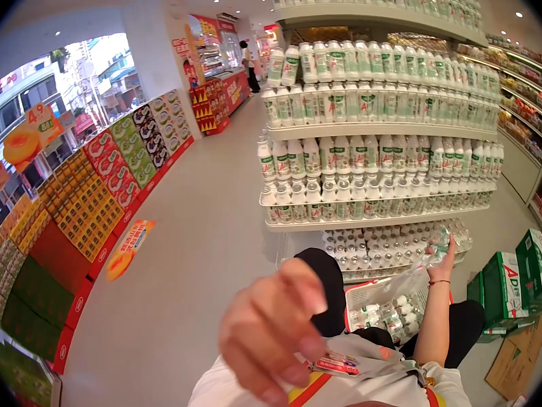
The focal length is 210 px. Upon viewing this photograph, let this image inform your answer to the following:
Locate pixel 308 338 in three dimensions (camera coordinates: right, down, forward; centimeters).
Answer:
(1.8, 6.4, 8.3)

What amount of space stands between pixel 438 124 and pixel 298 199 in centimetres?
53.8

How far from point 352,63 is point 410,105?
0.632ft

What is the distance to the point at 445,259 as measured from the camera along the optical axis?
366 mm

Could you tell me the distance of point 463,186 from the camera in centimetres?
54.0

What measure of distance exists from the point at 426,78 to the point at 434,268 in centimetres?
51.1

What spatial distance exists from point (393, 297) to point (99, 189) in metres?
2.31

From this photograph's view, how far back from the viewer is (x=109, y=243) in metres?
1.51

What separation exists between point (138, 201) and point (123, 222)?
325 mm

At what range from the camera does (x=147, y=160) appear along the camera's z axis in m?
2.04

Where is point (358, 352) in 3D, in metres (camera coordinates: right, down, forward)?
(0.161, 0.276, 0.288)

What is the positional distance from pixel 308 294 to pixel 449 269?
49.9 centimetres

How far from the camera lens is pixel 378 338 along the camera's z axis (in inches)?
16.41

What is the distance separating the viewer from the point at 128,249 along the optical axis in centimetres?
150.9

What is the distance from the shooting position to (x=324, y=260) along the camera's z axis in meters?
0.57

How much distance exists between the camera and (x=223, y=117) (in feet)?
10.04

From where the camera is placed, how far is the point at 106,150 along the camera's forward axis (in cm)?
148.6

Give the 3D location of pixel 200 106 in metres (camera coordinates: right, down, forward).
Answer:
(-1.012, -1.386, 2.655)
